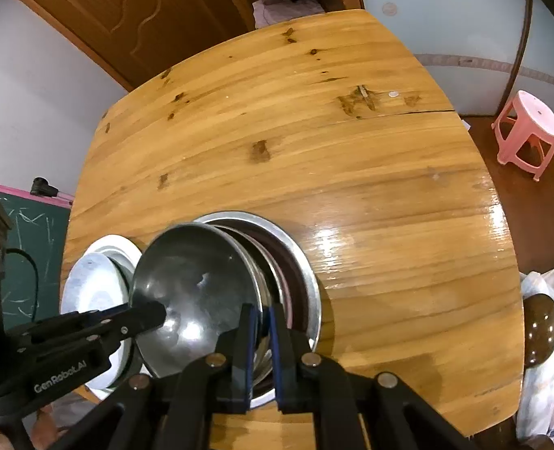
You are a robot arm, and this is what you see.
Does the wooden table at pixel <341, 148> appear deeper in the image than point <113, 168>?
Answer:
no
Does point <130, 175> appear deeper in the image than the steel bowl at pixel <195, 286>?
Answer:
yes
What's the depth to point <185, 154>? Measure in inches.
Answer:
12.0 inches or so.
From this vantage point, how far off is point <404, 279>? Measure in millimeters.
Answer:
Somewhere near 180 millimeters.
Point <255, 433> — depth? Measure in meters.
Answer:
Somewhere near 0.166 meters.
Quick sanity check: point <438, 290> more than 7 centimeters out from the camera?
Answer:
yes
